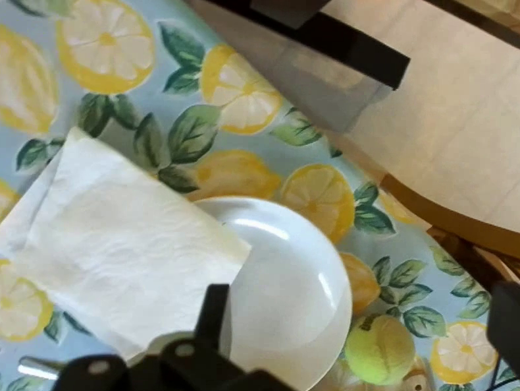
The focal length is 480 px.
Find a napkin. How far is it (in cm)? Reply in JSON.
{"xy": [124, 244], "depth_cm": 40.5}
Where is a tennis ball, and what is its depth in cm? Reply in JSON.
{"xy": [380, 349], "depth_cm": 44.6}
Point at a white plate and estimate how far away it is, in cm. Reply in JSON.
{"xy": [288, 297], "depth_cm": 45.9}
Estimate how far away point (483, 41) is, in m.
1.147
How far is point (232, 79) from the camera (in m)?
0.407
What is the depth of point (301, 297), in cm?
45.8
